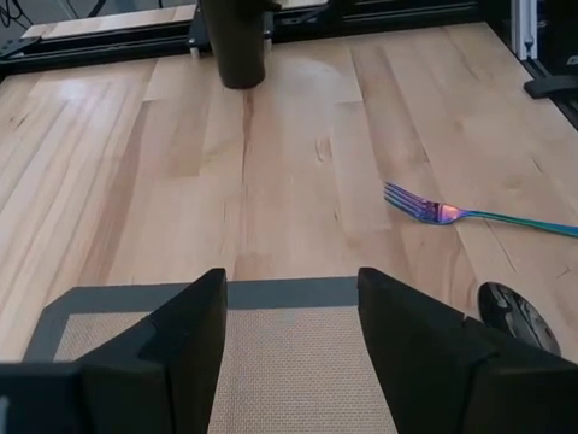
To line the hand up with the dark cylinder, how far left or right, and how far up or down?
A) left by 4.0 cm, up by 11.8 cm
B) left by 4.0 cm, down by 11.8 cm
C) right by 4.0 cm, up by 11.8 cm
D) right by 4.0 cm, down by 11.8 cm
A
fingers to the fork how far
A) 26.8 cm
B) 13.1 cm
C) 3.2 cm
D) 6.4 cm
A
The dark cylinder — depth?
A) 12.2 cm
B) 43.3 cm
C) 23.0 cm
B
